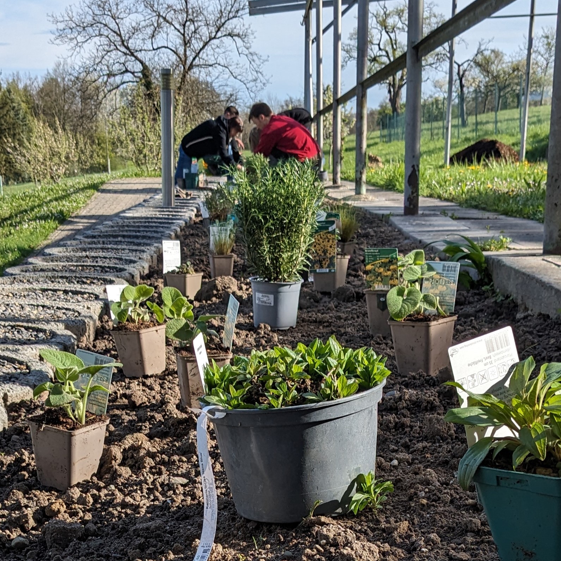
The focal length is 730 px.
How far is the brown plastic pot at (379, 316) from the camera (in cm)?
343.8
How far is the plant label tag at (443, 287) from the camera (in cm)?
292.0
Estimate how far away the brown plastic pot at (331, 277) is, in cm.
465.2
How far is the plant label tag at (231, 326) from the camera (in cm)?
282.4
